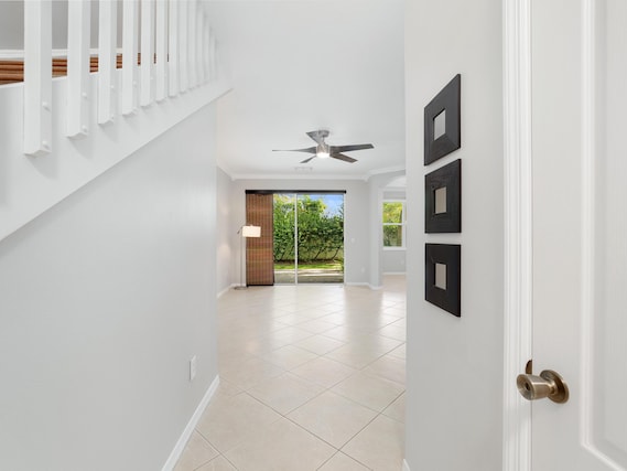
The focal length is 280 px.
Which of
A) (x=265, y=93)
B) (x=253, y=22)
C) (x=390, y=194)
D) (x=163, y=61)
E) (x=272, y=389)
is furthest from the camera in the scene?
(x=390, y=194)

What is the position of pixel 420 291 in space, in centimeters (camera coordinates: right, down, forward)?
(49, 26, 125)

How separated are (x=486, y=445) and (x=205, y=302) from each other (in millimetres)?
1816

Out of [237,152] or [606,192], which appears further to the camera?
[237,152]

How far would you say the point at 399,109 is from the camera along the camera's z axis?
315cm

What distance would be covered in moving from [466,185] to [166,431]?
180 cm

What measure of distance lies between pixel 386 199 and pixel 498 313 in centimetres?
781

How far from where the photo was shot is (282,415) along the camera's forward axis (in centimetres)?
191

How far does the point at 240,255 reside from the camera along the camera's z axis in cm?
672

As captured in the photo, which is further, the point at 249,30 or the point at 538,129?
the point at 249,30

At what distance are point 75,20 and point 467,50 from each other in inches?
47.1

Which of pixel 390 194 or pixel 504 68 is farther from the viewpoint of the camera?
pixel 390 194

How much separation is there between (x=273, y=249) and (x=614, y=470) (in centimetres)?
653

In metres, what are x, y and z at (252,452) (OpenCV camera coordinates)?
(-0.35, 1.25, 1.59)

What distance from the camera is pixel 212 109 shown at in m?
2.22

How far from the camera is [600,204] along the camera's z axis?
0.50 m

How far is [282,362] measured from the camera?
8.91 feet

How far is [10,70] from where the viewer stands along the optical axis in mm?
1200

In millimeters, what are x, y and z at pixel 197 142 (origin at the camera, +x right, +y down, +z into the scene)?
(-800, -640, 1914)

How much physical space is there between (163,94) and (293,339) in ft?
9.33

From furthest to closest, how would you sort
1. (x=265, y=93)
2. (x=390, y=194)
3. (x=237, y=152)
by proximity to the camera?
1. (x=390, y=194)
2. (x=237, y=152)
3. (x=265, y=93)

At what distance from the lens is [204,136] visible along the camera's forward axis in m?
2.04

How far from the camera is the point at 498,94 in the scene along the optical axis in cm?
75
